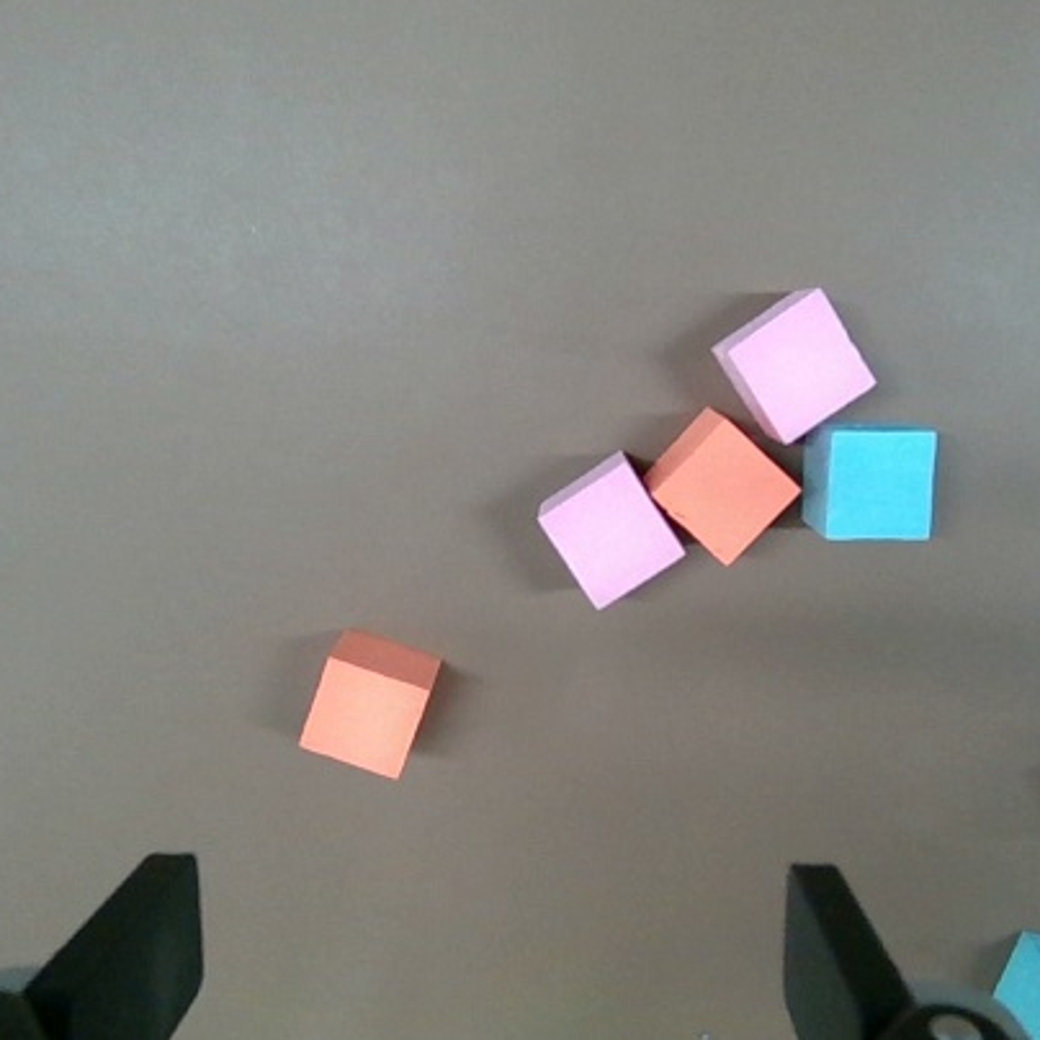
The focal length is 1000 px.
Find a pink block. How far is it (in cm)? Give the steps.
Position in the image: (791, 361)
Opposite edges: (760, 314), (830, 416)
Size in the image = √((830 - 760)² + (416 - 314)²) = 124 px
Physical size ≈ 6.8 cm
Depth = focal length × physical size / size in the image = 1000 × 6.8 / 124 = 54.8 cm
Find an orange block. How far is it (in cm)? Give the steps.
Position in the image: (711, 482)
Opposite edges: (681, 523), (757, 446)
Size in the image = √((757 - 681)² + (523 - 446)²) = 108 px
Physical size ≈ 5.9 cm
Depth = focal length × physical size / size in the image = 1000 × 5.9 / 108 = 54.6 cm
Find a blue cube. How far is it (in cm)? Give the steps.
Position in the image: (871, 474)
Opposite edges: (804, 482), (933, 482)
Size in the image = 933 - 804 = 129 px
Physical size ≈ 7.1 cm
Depth = focal length × physical size / size in the image = 1000 × 7.1 / 129 = 55.0 cm
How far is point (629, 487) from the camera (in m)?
0.555
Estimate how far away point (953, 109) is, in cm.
57.0
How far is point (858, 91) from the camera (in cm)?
56.8
